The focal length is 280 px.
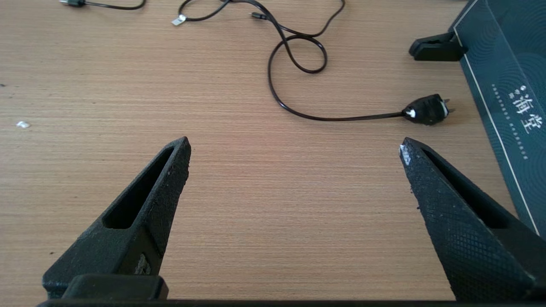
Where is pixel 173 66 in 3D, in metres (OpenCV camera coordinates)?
(-0.119, -0.102, 0.319)

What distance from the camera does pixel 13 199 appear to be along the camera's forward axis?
0.243 m

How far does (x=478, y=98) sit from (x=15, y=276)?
0.480 metres

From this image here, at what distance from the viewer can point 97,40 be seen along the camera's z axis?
1.090ft

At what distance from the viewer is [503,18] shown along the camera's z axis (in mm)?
281

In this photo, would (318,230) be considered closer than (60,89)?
Yes

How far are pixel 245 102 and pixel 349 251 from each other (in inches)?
7.13

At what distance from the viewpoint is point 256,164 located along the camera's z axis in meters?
0.267

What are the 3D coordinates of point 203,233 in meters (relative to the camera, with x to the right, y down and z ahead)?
(-0.062, 0.070, 0.236)

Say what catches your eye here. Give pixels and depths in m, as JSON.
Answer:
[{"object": "small black plug", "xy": [426, 110], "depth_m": 0.284}, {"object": "dark box", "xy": [507, 85], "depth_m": 0.274}]

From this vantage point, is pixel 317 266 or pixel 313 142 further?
pixel 313 142

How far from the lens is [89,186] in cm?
25.2

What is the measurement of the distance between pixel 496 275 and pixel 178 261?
21.7cm

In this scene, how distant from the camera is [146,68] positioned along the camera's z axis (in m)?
0.316

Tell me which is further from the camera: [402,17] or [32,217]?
[402,17]

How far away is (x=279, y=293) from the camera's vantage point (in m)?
0.221

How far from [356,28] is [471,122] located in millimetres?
181

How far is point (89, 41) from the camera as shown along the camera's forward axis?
1.086 feet
